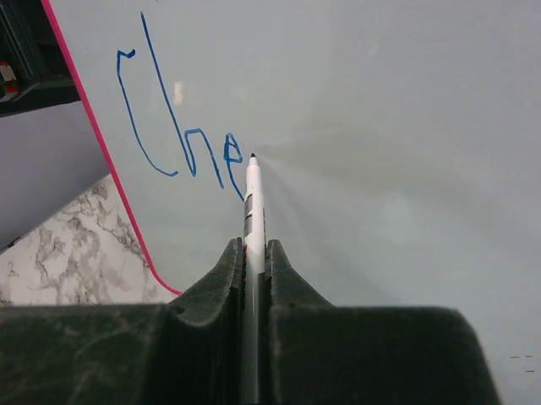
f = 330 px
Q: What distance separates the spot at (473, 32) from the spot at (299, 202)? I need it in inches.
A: 4.8 inches.
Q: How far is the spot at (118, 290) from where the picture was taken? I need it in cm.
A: 37.5 centimeters.
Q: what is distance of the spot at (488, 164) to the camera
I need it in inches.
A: 5.7 inches.
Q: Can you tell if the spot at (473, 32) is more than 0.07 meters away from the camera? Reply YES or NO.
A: YES.
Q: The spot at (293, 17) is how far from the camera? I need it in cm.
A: 13.6 centimeters.
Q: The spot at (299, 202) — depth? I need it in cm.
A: 20.8 centimeters.
